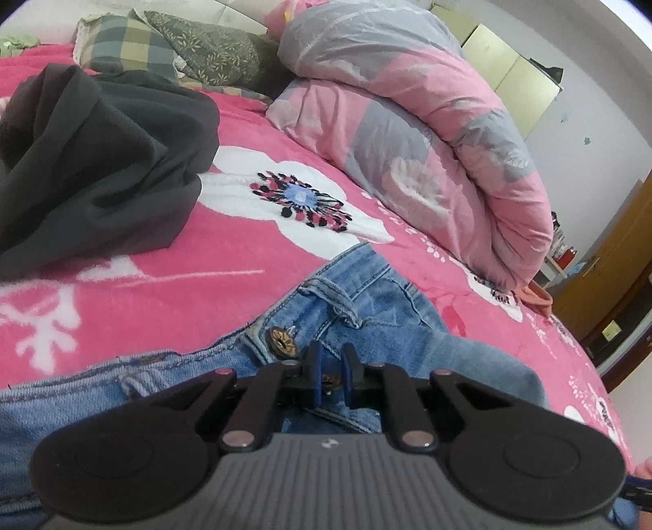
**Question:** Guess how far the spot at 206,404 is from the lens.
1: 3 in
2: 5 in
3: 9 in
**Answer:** 1

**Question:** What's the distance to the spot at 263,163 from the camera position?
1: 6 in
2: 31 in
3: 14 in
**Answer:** 3

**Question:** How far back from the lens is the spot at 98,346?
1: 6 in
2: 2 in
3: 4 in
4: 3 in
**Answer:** 3

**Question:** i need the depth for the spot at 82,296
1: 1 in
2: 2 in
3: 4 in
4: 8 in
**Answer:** 3

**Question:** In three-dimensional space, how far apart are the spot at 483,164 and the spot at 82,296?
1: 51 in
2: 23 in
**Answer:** 2

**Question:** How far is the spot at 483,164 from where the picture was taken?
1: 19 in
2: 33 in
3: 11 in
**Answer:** 1

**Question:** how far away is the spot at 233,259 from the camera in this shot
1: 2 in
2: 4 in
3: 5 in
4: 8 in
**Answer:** 4

